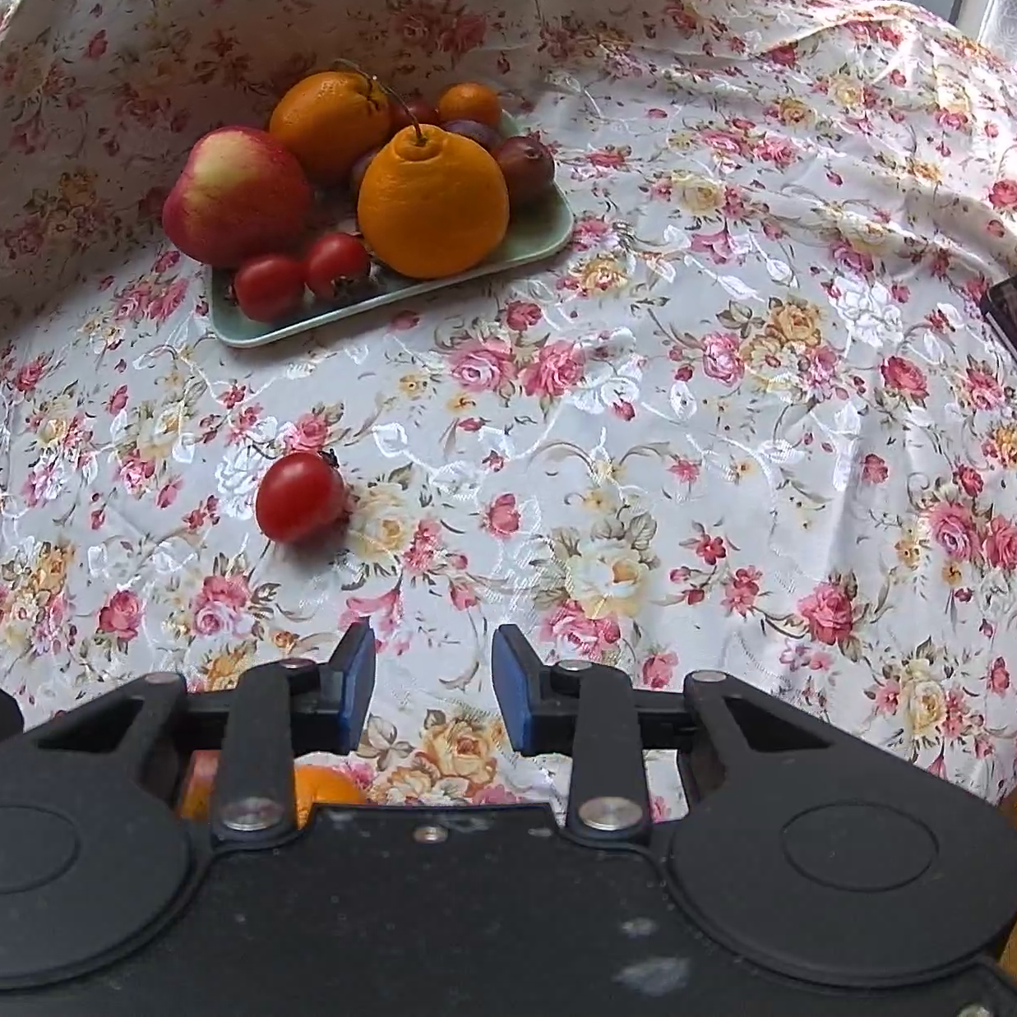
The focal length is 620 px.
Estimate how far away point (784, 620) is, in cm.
19.2
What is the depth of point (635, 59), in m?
0.31
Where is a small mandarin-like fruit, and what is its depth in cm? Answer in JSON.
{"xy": [469, 105], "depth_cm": 29.1}
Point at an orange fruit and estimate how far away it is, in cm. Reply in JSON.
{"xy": [328, 783], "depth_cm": 18.3}
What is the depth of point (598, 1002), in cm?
3.3
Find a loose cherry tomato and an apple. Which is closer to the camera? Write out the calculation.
Loose cherry tomato: pixel (301, 496), depth ≈ 21.8 cm
Apple: pixel (237, 196), depth ≈ 24.6 cm
Depths: 21.8 < 24.6
Closer: loose cherry tomato
